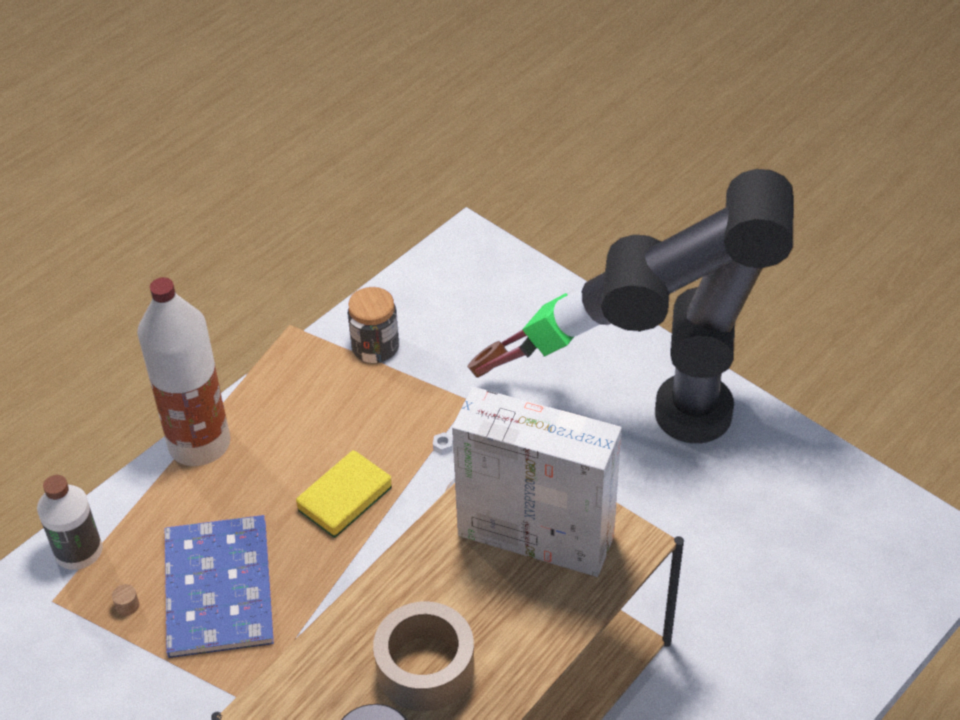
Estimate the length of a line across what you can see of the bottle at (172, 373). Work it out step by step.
True size ≈ 8.6 cm
Opposite edges: (149, 379), (214, 363)
Size in pixels = √((214 − 149)² + (379 − 363)²) = 67 px
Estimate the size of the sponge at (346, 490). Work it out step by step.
True size ≈ 11.7 cm
Opposite edges: (312, 521), (375, 465)
Size in pixels = √((375 − 312)² + (521 − 465)²) = 84 px
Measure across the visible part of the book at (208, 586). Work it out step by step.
True size ≈ 13.3 cm
Opposite edges: (166, 589), (269, 582)
Size in pixels = √((269 − 166)² + (589 − 582)²) = 103 px
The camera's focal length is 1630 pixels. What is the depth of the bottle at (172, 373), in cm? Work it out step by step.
Depth = focal length × true size / size in pixels = 1630 × 8.6 / 67 = 209.2 cm
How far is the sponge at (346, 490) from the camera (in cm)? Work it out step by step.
Depth = focal length × true size / size in pixels = 1630 × 11.7 / 84 = 227.0 cm
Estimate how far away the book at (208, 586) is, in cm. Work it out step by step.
Depth = focal length × true size / size in pixels = 1630 × 13.3 / 103 = 210.5 cm
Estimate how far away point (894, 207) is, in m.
3.912
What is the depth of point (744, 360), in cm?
359.7
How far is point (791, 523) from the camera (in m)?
2.157
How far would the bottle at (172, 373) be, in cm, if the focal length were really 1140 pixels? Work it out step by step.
Depth = focal length × true size / size in pixels = 1140 × 8.6 / 67 = 146.3 cm
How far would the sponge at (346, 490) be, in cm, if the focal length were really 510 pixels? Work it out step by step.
Depth = focal length × true size / size in pixels = 510 × 11.7 / 84 = 71.0 cm
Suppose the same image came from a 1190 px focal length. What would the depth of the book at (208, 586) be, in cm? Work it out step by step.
Depth = focal length × true size / size in pixels = 1190 × 13.3 / 103 = 153.7 cm
